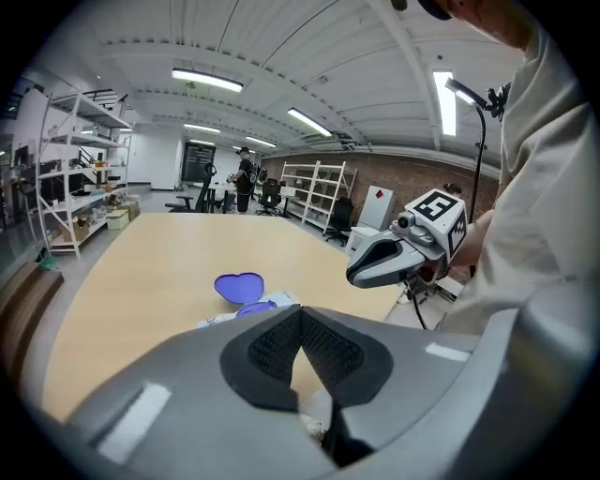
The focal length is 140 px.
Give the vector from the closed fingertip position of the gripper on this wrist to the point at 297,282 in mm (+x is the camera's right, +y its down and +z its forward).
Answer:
(-10, 96, 341)

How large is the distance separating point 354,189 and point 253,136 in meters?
4.41

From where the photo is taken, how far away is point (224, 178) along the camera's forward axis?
554.9 centimetres

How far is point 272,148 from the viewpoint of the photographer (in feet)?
18.10

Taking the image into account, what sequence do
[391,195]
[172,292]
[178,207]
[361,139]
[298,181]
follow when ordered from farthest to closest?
[298,181] → [361,139] → [391,195] → [178,207] → [172,292]

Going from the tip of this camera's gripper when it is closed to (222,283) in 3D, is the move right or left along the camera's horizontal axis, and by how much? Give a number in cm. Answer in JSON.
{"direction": "left", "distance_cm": 17.1}

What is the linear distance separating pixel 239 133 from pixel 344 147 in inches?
160.72

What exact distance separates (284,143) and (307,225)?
3.69m

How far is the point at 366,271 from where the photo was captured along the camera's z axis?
17.6 cm

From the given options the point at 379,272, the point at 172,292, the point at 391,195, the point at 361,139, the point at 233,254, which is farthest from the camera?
the point at 361,139

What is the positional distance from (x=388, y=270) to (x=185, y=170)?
319.88 inches

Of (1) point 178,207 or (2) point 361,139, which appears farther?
(2) point 361,139

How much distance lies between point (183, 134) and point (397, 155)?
8.32m

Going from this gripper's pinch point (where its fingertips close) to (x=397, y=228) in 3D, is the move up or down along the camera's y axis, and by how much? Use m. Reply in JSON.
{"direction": "up", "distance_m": 0.068}

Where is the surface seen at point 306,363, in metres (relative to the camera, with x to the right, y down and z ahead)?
(0.015, 0.240, 0.215)

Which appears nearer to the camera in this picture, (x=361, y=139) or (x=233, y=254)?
(x=233, y=254)

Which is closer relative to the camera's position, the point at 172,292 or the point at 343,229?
the point at 172,292

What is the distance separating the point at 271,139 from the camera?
5.00 metres

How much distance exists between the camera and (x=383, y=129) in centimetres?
259.7

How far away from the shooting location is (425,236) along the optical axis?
15.5 cm

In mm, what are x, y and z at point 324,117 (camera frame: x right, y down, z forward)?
(665, -2994, 2871)

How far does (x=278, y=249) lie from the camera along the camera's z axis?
63.7 centimetres

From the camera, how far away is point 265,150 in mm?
5562

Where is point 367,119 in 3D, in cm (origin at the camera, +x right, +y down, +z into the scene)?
(155.6, -267.1, 245.2)

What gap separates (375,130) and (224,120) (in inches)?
190.81

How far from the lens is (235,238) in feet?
2.07

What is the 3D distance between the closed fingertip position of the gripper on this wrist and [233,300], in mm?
209
